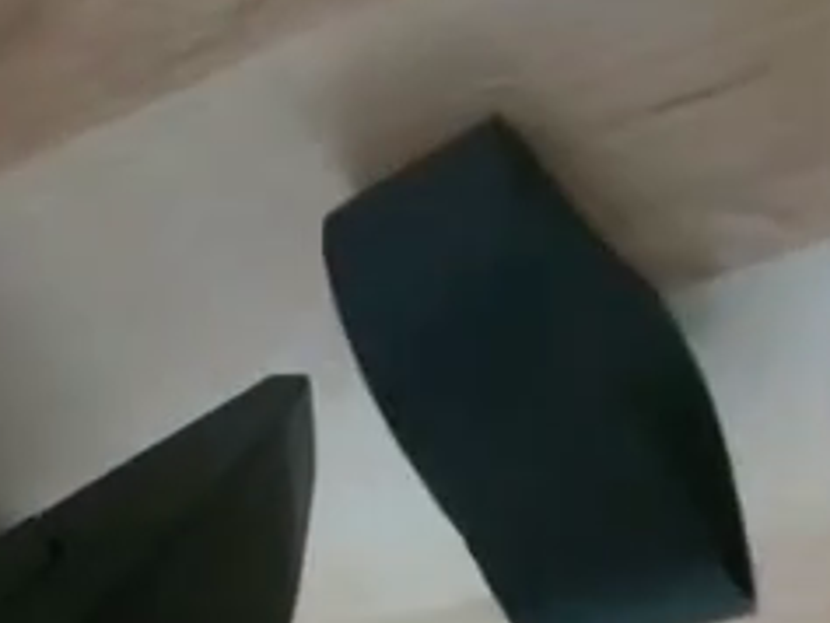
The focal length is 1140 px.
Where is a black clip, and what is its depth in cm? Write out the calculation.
Location: (534, 435)
Edges: (422, 479), (679, 329)
Span in the image = sqrt((679 - 422)^2 + (479 - 329)^2) = 298 px
Real span: about 2.6 cm
Distance = focal length * real span / span in the image = 1140 * 2.6 / 298 = 9.9 cm
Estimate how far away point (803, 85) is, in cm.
10.0
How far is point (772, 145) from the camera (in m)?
0.10
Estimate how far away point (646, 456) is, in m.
0.10
